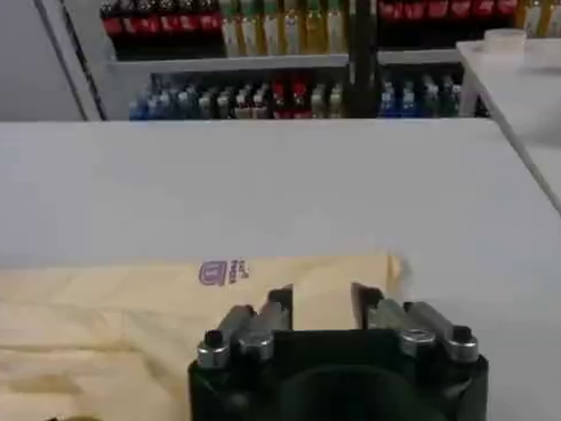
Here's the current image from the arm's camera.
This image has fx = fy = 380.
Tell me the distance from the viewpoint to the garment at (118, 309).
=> 337 millimetres
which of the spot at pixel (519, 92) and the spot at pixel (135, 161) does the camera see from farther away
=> the spot at pixel (519, 92)
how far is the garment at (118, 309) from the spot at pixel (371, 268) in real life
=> 225 millimetres
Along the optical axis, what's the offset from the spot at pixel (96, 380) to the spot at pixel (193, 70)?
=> 1108 millimetres
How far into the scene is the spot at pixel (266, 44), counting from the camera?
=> 1317 millimetres
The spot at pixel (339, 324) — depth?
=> 294 millimetres
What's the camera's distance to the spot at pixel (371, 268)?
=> 340 millimetres
